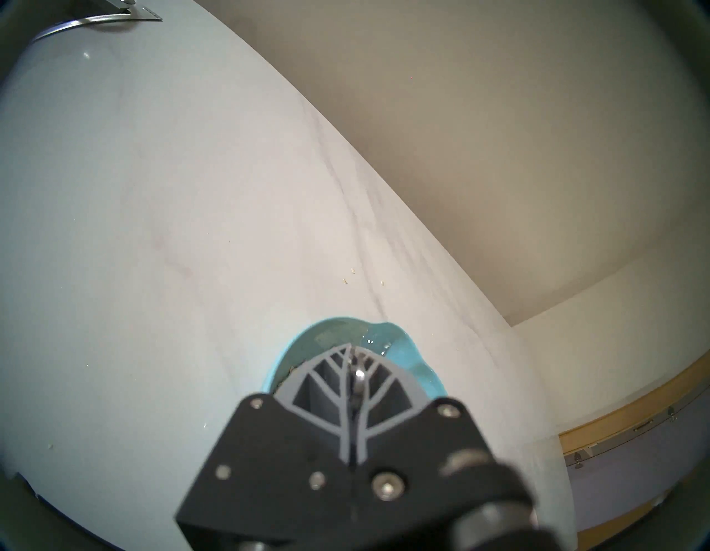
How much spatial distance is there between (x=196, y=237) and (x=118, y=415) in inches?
5.93

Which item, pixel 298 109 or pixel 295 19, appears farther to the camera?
pixel 295 19

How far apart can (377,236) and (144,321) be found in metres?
0.43

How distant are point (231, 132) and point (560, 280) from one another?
143.1 cm

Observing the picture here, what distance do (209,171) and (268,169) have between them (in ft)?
0.34

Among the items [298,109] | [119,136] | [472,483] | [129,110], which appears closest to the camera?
[472,483]

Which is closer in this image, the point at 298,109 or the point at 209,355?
the point at 209,355

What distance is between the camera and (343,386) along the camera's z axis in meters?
0.09

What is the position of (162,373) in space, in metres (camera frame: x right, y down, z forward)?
(-0.118, 0.060, 0.151)

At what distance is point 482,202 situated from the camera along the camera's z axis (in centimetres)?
96.9

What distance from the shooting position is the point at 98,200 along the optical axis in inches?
6.62

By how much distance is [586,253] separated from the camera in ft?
3.47

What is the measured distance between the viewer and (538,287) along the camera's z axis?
1.21m

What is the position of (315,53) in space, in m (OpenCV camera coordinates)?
(-0.116, -0.669, 0.720)

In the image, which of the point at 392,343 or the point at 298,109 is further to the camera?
the point at 298,109

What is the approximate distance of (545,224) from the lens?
1.00 metres

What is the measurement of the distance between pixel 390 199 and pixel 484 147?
41.0 cm

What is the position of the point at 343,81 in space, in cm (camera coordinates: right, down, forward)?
(-3.1, -60.0, 76.7)

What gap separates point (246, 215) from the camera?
0.29m

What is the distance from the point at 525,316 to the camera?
1.34m

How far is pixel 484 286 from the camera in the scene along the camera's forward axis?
1.23 metres

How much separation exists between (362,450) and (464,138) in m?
0.99

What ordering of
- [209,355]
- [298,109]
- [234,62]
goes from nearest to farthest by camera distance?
[209,355] < [234,62] < [298,109]
